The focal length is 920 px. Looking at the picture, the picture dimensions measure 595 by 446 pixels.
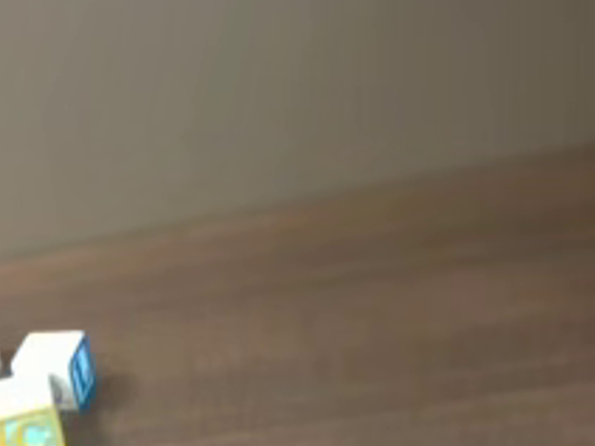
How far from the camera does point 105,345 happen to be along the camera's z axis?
0.496m

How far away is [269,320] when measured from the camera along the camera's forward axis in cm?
50.6

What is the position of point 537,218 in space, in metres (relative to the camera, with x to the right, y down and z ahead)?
(0.136, -0.001, 0.587)

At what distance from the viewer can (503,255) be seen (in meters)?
0.546

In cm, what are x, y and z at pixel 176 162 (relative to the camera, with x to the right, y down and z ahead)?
(-8.2, -4.0, 61.3)

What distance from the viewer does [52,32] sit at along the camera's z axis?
0.559 m

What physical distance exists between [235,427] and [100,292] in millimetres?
170

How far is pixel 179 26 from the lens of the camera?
57.8 cm

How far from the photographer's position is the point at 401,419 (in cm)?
41.8

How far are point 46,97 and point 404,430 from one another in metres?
0.312

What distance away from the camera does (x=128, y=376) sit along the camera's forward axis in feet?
1.523

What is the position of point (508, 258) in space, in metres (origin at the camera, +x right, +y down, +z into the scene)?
(0.112, 0.020, 0.545)

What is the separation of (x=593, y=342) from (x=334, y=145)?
23.2 centimetres

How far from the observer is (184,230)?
62.4 cm

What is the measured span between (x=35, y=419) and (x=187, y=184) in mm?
255

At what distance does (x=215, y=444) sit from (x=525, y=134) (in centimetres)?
35.0

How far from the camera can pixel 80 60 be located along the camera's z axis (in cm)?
57.0
